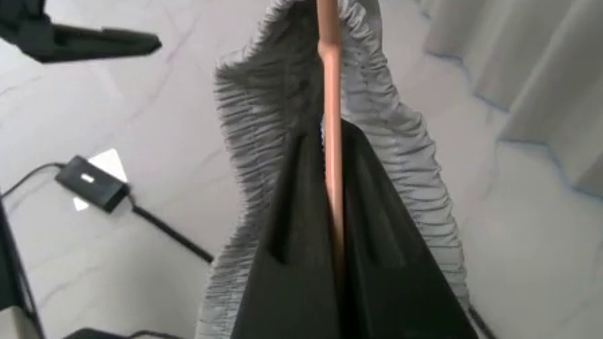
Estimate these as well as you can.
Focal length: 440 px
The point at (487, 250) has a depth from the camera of 1.18 meters.
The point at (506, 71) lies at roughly 1.34 meters from the camera.
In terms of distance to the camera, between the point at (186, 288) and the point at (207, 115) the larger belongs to the point at (207, 115).
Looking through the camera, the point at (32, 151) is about 1.35 meters away.
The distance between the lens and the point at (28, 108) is 1.43 meters.
